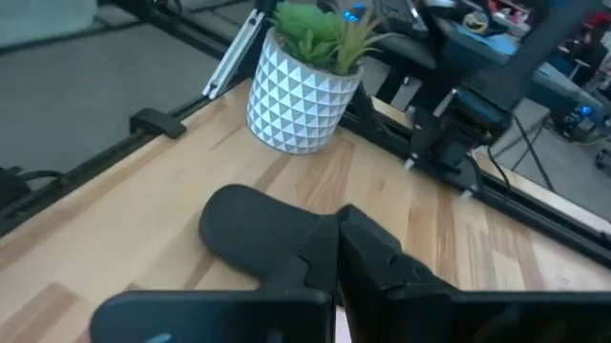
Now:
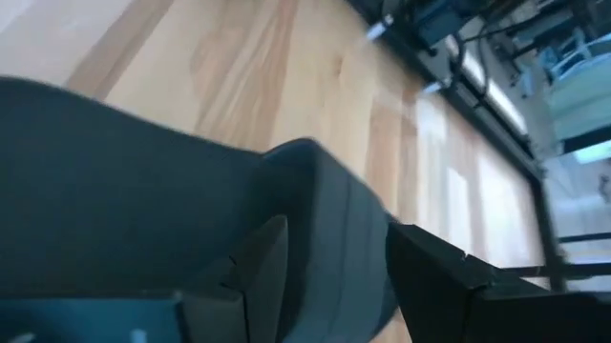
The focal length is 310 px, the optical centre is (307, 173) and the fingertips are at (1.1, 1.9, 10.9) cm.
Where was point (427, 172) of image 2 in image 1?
[466, 251]
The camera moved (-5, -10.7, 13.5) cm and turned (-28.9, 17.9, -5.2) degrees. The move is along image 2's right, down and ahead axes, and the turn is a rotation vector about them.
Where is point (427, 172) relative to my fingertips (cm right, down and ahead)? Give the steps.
Same point in image 1: (466, 251)
Lens distortion: small
Corrected for the turn = (466, 251) rotated by (28.9, -17.9, 5.2) degrees = (356, 99)
Shift in y = 99 - 172 = -73 px
Pixels from centre = 99 - 173 = -74 px
Depth = (focal length * move down - pixels from centre * move ahead) / shift = (310 * (-10.7) - (-74) * 13.5) / (-73) = (-3317 - (-999)) / (-73) = -2318 / (-73) = 31.8 cm
Right of the camera = (x - centre x) * depth / focal length = (427 - 307) * 31.8 / 310 = 12.3 cm
Down from the camera = (y - centre y) * depth / focal length = (172 - 173) * 31.8 / 310 = -0.1 cm
Offset = (right, down, depth) - fingertips = (12.3, -0.1, 31.8) - (1.1, 1.9, 10.9) = (11.2, -2.0, 20.9) cm
Would the fingertips close on that exact spot? no
